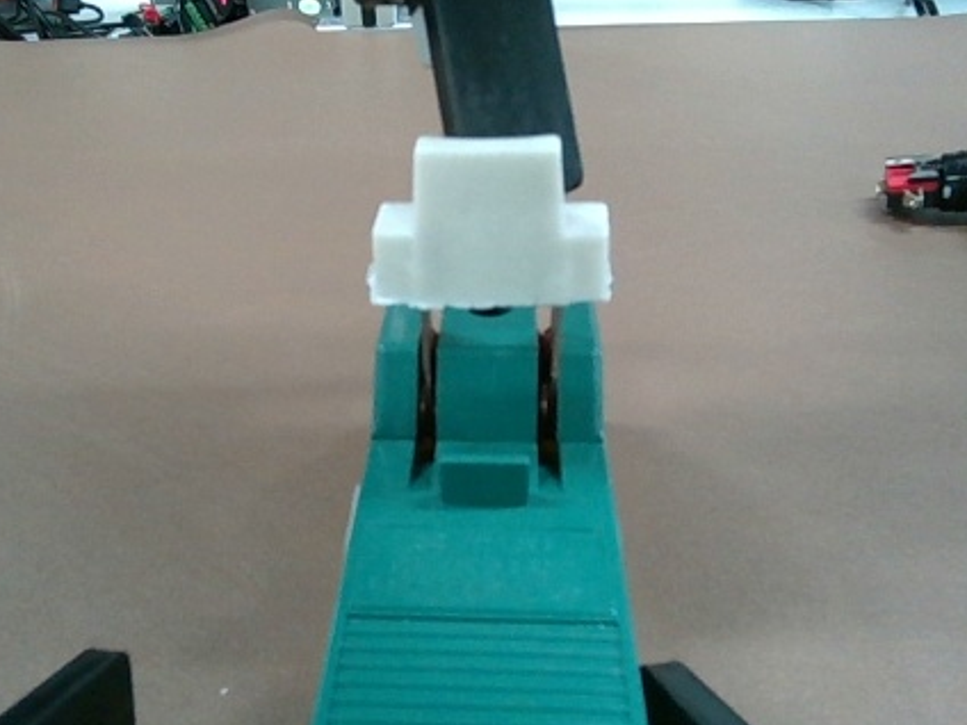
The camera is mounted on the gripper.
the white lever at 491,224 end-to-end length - 0.038 m
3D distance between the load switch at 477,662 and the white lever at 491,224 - 0.066 m
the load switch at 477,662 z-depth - 0.119 m
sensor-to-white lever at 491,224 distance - 0.140 m
